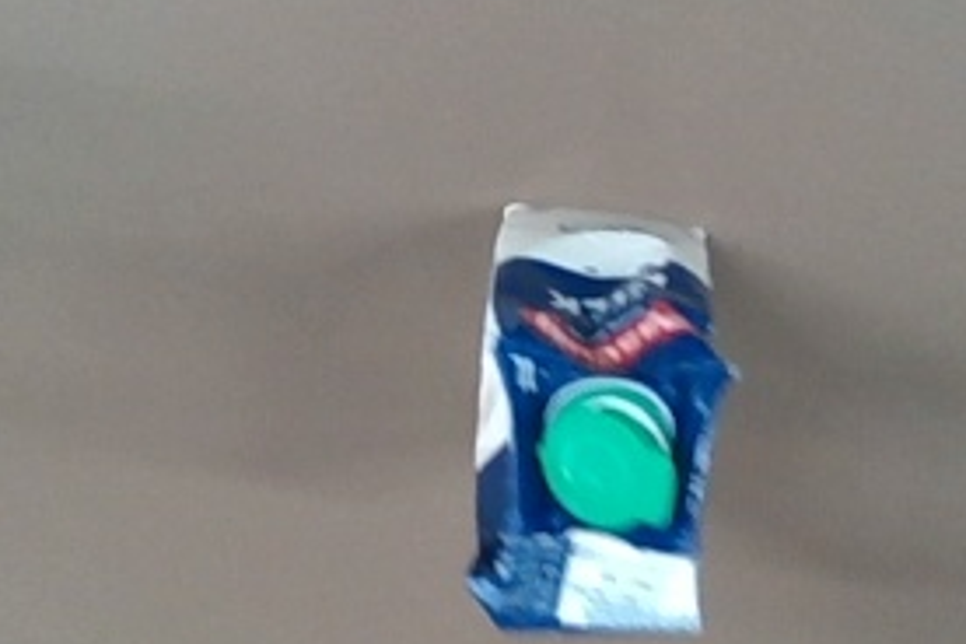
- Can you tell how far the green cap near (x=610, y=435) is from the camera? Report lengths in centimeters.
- approx. 32 cm
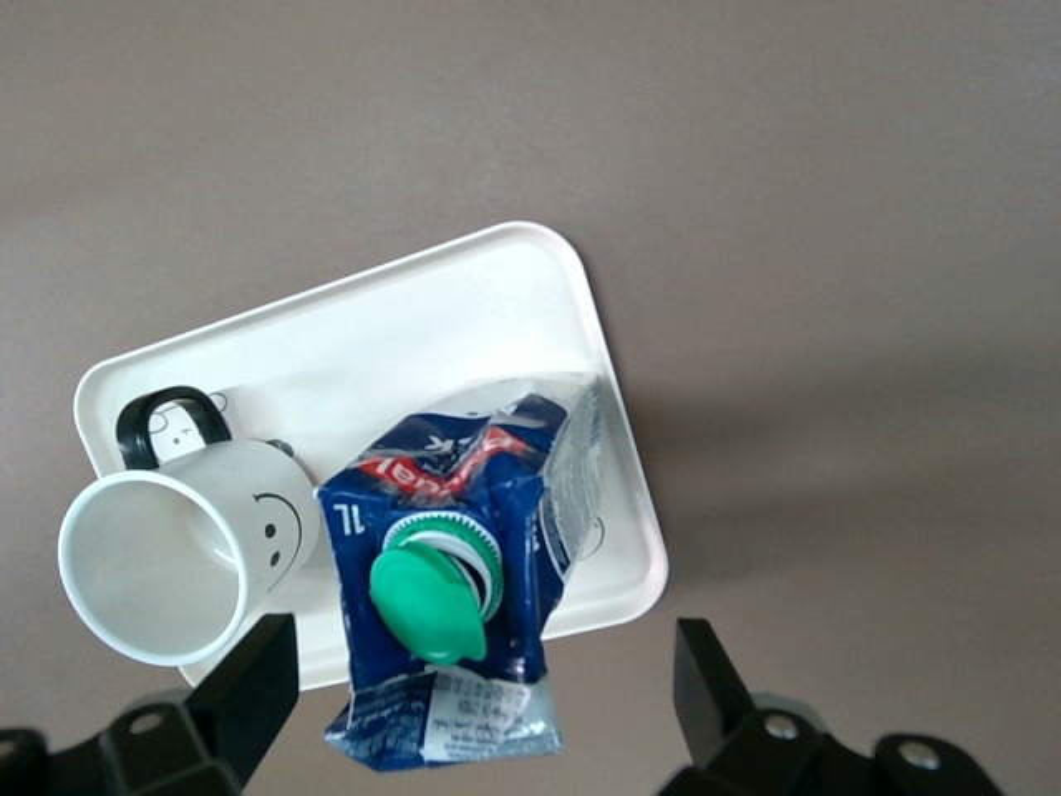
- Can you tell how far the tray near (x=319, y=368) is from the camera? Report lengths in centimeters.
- approx. 36 cm
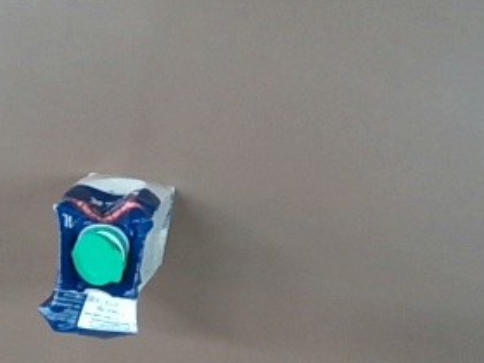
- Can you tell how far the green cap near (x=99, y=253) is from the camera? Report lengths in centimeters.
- approx. 38 cm
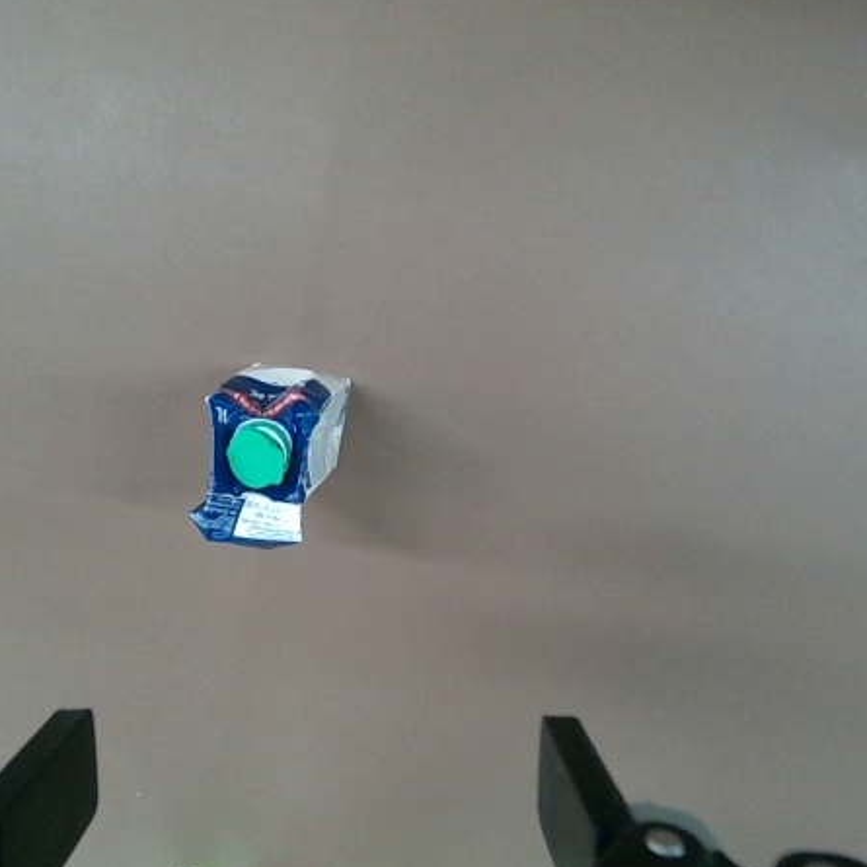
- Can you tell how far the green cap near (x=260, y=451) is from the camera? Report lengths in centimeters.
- approx. 38 cm
